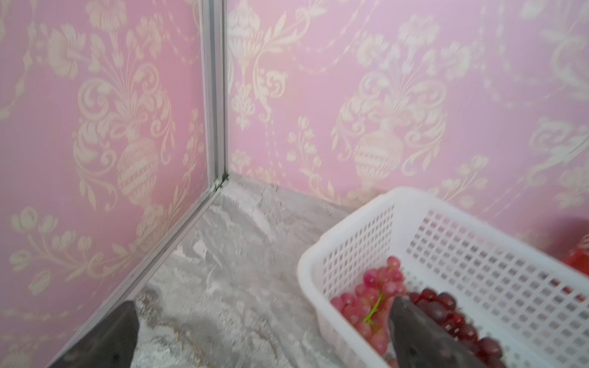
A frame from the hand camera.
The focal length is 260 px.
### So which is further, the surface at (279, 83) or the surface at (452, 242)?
the surface at (279, 83)

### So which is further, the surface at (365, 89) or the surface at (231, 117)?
the surface at (231, 117)

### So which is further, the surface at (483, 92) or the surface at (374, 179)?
the surface at (374, 179)

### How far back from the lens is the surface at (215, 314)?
327 mm

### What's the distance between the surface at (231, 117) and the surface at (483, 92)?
431 mm

